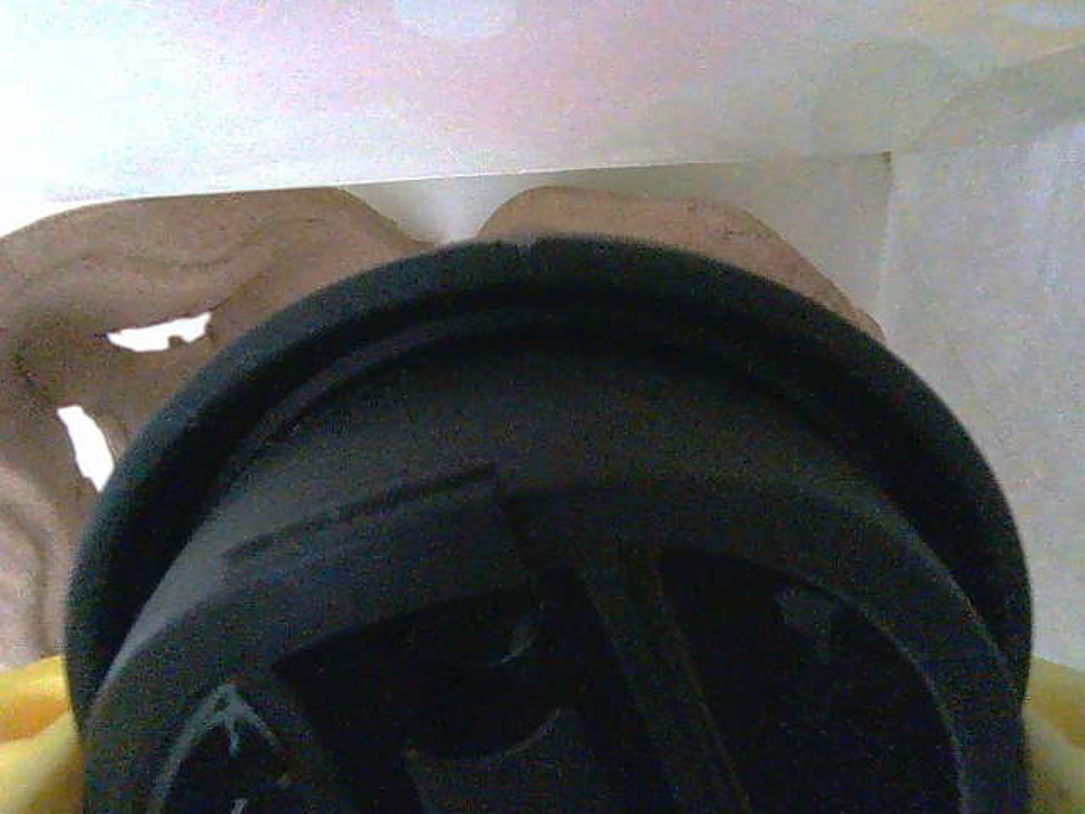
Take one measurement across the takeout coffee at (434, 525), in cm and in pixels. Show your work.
Real span ≈ 9.4 cm
Edge pixels: (90, 525), (1016, 525)
Span in pixels = 1016 - 90 = 926 px
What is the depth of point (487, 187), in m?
0.159
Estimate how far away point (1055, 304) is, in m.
0.154
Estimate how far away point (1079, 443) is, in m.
0.167
